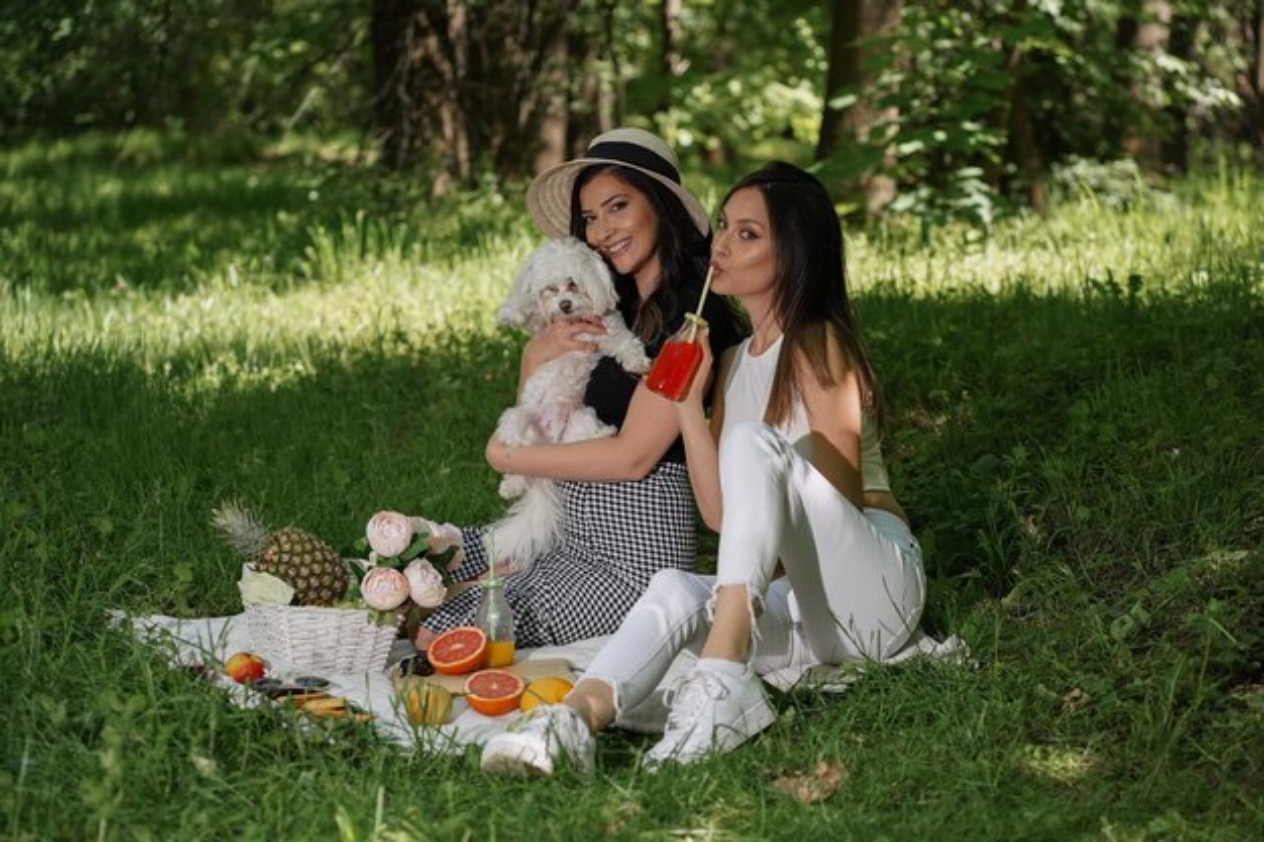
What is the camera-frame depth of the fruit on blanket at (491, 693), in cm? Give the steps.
Opposite edges: (464, 692), (523, 692)
True span parallel to the image plane ≈ 14.3 cm
Span in pixels = 523 - 464 = 59 px
Focal length ≈ 1780 px
Depth = focal length * true span / span in pixels = 1780 * 14.3 / 59 = 431.4 cm
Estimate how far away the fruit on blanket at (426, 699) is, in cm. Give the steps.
Opposite edges: (399, 698), (453, 698)
True span parallel to the image plane ≈ 12.8 cm
Span in pixels = 453 - 399 = 54 px
Depth = focal length * true span / span in pixels = 1780 * 12.8 / 54 = 421.9 cm
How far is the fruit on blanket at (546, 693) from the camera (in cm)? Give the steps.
Opposite edges: (520, 698), (573, 685)
True span parallel to the image plane ≈ 13.3 cm
Span in pixels = sqrt((573 - 520)^2 + (698 - 685)^2) = 55 px
Depth = focal length * true span / span in pixels = 1780 * 13.3 / 55 = 430.4 cm
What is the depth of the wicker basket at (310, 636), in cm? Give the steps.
Opposite edges: (247, 640), (395, 640)
True span parallel to the image plane ≈ 37.2 cm
Span in pixels = 395 - 247 = 148 px
Depth = focal length * true span / span in pixels = 1780 * 37.2 / 148 = 447.4 cm
